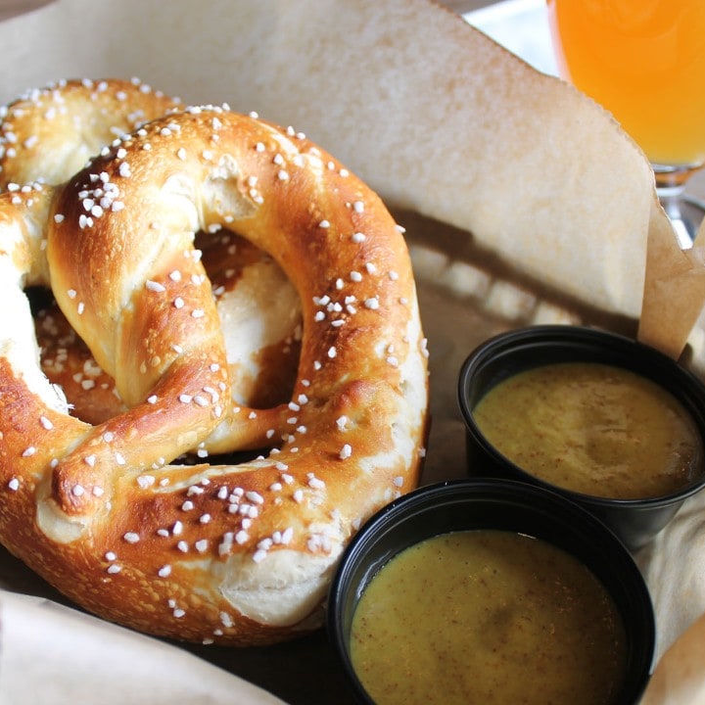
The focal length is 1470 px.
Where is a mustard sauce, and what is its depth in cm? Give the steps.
Pixel: (592, 431)
Edge pixels: (477, 402), (700, 455)
Size in pixels = √((700 - 477)² + (455 - 402)²) = 229 px
True size ≈ 5.7 cm
Depth = focal length · true size / size in pixels = 1470 · 5.7 / 229 = 36.6 cm
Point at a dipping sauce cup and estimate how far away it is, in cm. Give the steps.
Pixel: (492, 601)
Edge pixels: (331, 588), (651, 616)
Size in pixels = √((651 - 331)² + (616 - 588)²) = 321 px
True size ≈ 7.0 cm
Depth = focal length · true size / size in pixels = 1470 · 7.0 / 321 = 32.1 cm
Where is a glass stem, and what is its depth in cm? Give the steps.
Pixel: (678, 202)
Edge pixels: (667, 165), (691, 246)
Size in pixels = √((691 - 667)² + (246 - 165)²) = 84 px
True size ≈ 2.6 cm
Depth = focal length · true size / size in pixels = 1470 · 2.6 / 84 = 45.5 cm
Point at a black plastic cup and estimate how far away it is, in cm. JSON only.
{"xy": [604, 352], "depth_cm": 37.9}
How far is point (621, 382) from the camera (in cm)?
37.5
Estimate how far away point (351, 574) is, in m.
0.316
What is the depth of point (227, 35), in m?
0.447
